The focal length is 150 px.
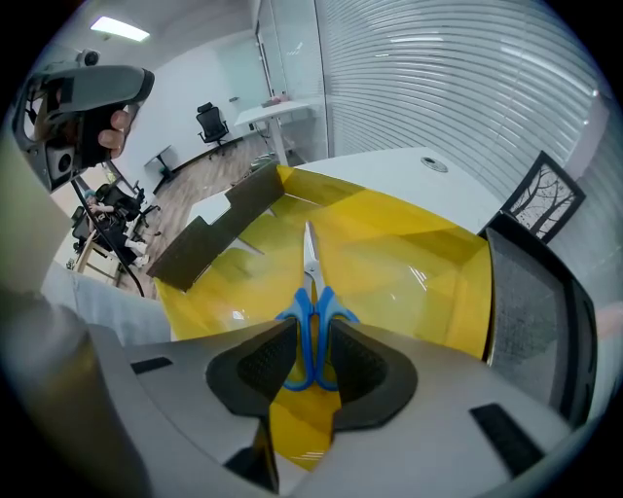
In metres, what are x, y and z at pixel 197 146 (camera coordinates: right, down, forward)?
(-2.781, -2.420, 2.539)

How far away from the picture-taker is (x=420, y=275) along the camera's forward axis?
0.121 metres

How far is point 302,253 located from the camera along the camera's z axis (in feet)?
0.487

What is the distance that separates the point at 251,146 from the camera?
2626mm

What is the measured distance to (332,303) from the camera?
115 millimetres

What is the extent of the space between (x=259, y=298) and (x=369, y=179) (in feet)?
0.762

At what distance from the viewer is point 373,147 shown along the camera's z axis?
0.551m

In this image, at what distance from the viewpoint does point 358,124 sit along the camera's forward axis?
563mm

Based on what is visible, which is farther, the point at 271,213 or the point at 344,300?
the point at 271,213

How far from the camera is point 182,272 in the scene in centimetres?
12.5

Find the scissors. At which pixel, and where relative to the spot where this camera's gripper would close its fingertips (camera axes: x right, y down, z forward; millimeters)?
(309, 292), offset (3, -13, 23)

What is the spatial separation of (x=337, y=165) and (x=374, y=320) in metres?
0.257

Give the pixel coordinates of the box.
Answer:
(428, 253)

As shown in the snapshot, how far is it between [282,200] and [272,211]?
23mm

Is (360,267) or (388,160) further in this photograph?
(388,160)

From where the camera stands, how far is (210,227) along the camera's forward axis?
137 millimetres

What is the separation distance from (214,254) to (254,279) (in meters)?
0.064

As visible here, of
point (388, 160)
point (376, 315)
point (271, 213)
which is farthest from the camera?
point (388, 160)

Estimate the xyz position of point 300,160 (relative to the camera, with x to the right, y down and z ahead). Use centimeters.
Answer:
(-19.3, -125.4, 191.4)
